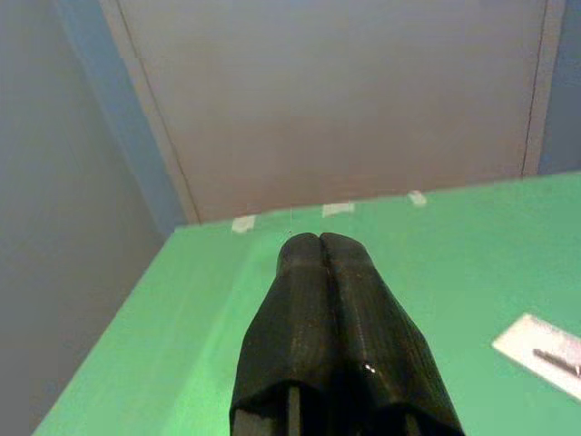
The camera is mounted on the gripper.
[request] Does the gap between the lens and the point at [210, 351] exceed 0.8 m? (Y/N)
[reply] N
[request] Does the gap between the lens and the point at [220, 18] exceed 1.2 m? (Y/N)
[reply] N
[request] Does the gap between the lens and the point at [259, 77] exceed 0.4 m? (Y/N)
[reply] Y
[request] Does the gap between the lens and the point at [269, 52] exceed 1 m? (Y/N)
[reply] N
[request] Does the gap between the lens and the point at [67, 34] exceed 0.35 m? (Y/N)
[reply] Y
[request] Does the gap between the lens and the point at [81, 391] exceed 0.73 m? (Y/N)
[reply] N
